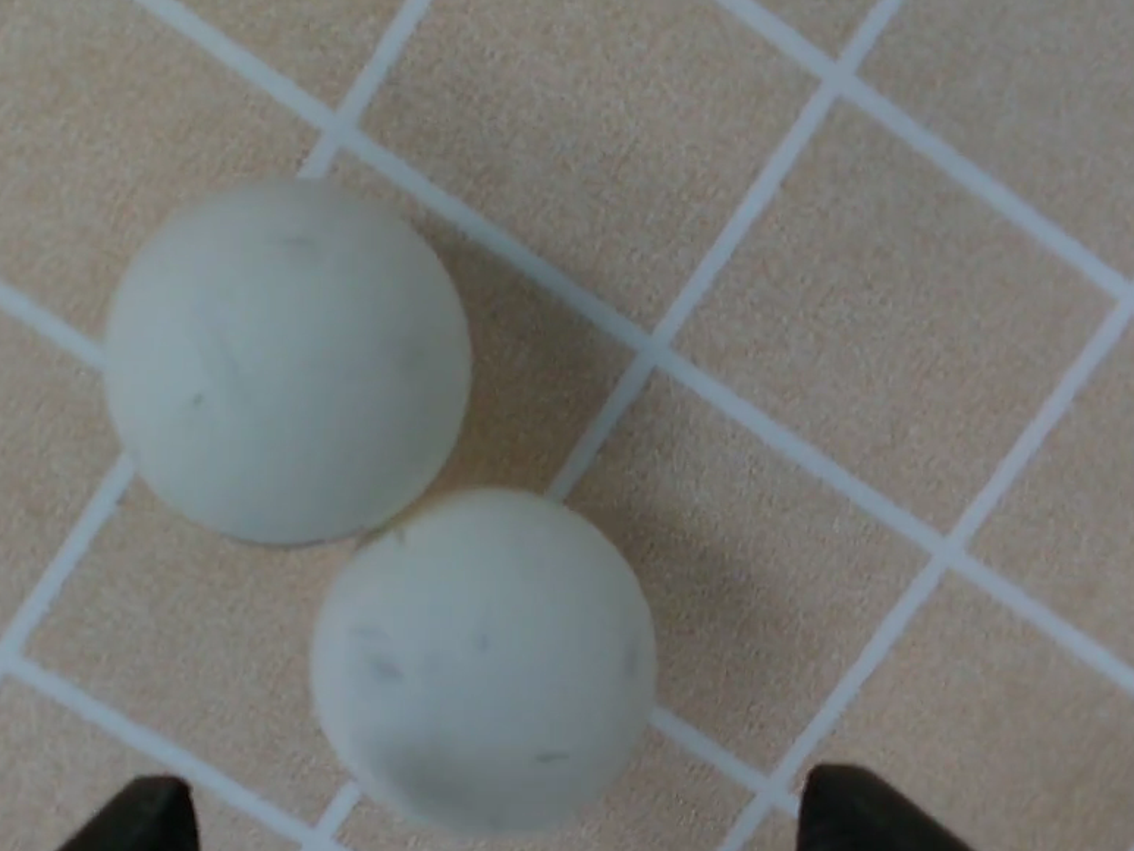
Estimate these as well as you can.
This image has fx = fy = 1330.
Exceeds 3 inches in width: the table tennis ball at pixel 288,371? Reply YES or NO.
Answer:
NO.
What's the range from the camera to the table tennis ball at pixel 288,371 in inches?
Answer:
5.0 inches.
